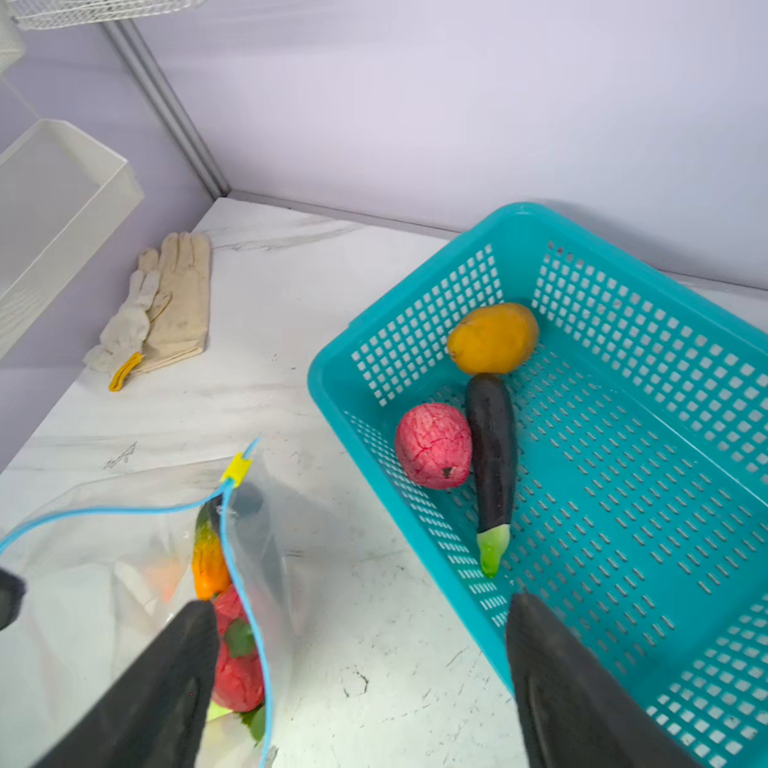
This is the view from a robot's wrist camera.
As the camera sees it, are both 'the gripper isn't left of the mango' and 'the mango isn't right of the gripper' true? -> no
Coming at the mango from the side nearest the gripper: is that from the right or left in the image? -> left
